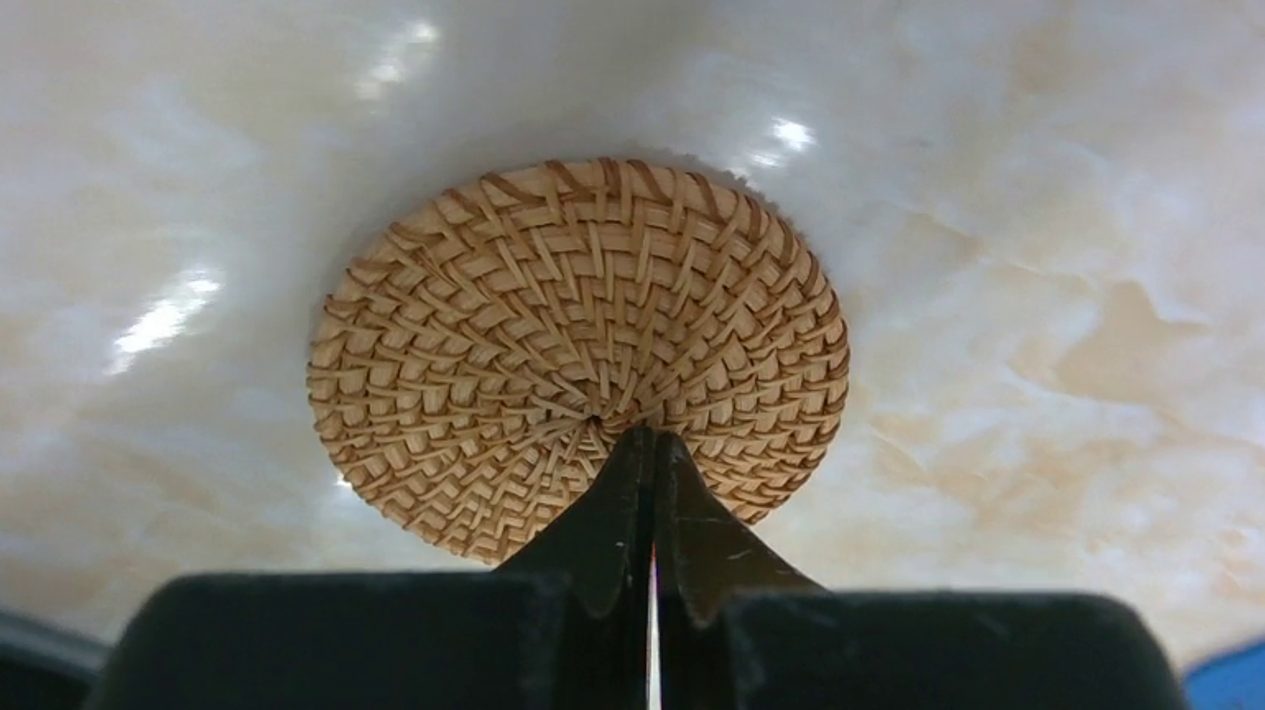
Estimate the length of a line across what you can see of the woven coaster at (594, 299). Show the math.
Physical span ≈ 10.1 cm
Edge pixels: (309, 397), (839, 312)
Span in pixels = √((839 − 309)² + (397 − 312)²) = 537 px
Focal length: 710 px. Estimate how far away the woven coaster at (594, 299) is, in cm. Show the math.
Distance = focal length × physical span ÷ span in pixels = 710 × 10.1 ÷ 537 = 13.4 cm
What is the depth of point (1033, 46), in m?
0.110
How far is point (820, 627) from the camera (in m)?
0.032
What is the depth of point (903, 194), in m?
0.124
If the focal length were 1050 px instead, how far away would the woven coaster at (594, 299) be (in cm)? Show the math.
Distance = focal length × physical span ÷ span in pixels = 1050 × 10.1 ÷ 537 = 19.7 cm
